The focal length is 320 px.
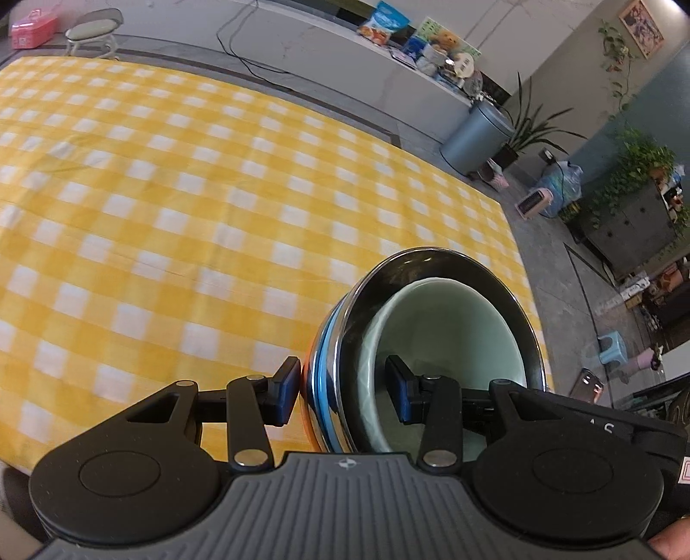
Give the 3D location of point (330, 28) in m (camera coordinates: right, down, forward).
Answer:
(-0.073, -1.301, 1.233)

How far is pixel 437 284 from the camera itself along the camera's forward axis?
0.143 meters

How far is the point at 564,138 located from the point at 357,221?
2346mm

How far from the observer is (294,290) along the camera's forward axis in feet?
1.033

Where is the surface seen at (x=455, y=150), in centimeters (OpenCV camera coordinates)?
(60.6, -75.7, 159.5)

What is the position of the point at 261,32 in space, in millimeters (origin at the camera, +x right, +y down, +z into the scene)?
(-415, -1260, 1179)

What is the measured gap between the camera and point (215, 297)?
27.2cm

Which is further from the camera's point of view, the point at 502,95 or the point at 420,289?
the point at 502,95

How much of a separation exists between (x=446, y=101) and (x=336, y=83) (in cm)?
60.9

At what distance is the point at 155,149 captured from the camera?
0.314 metres

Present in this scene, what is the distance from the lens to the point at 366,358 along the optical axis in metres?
0.112

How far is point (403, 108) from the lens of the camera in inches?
61.59

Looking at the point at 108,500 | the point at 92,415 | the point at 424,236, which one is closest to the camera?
the point at 108,500

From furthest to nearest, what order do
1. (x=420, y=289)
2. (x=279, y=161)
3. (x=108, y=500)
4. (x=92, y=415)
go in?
(x=279, y=161), (x=92, y=415), (x=420, y=289), (x=108, y=500)

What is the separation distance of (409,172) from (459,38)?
155.0 centimetres

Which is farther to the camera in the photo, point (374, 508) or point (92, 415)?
point (92, 415)

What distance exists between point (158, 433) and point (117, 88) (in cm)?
53.1

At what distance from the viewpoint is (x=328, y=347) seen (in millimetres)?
114

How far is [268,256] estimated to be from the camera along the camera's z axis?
0.319 meters

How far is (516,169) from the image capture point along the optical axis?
2.096 m

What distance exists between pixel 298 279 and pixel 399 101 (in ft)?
5.272

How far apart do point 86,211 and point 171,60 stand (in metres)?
1.405

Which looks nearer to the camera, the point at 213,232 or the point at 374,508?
the point at 374,508
